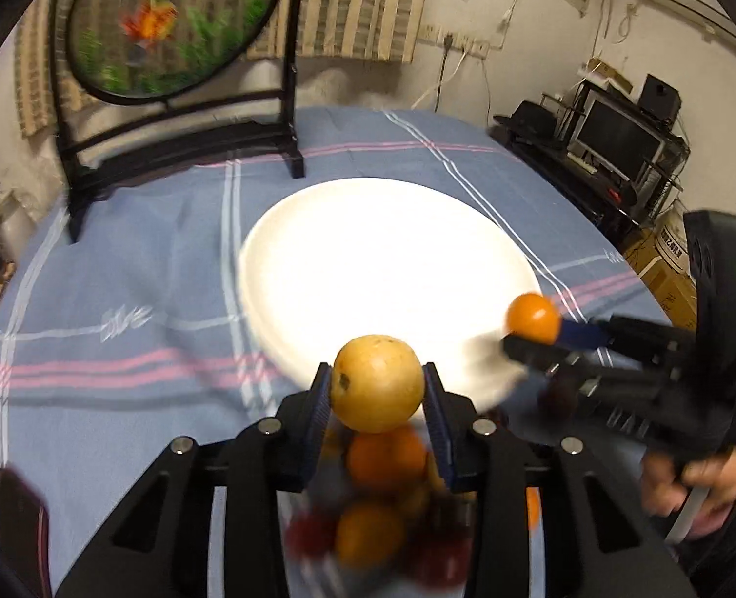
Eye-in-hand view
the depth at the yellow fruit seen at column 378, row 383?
10.0 centimeters
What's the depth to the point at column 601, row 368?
10.5 centimeters
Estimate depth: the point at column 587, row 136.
100.4 centimeters
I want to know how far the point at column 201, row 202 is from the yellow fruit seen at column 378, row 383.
31.5 centimeters
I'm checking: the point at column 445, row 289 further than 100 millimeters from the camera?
yes
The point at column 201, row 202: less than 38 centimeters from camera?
yes
